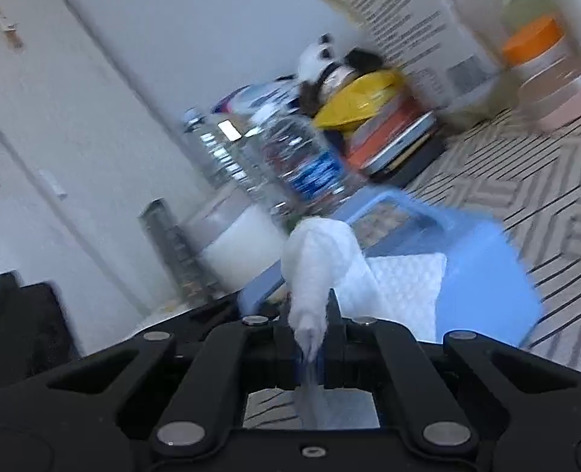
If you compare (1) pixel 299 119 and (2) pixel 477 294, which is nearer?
(2) pixel 477 294

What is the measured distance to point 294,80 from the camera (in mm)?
613

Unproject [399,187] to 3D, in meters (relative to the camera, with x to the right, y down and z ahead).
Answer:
(0.105, -0.047, 0.425)

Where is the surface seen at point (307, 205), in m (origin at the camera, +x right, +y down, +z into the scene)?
(0.017, -0.031, 0.452)

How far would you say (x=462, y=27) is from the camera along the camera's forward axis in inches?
13.48

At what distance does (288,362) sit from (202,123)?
43.1cm

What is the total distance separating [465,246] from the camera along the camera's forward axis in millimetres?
141

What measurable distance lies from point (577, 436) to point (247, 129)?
53.4 centimetres

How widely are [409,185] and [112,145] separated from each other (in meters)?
0.83

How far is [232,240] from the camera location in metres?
0.40

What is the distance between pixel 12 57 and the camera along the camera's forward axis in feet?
2.90

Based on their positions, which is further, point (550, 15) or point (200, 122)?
point (200, 122)

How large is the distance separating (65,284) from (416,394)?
1003 mm

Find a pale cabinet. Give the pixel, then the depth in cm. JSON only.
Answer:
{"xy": [17, 122], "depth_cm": 88.5}

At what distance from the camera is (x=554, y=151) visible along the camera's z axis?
0.843 feet

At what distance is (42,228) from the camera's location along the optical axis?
2.953ft

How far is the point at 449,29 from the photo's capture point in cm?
35.0

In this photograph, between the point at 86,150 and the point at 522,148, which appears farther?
the point at 86,150
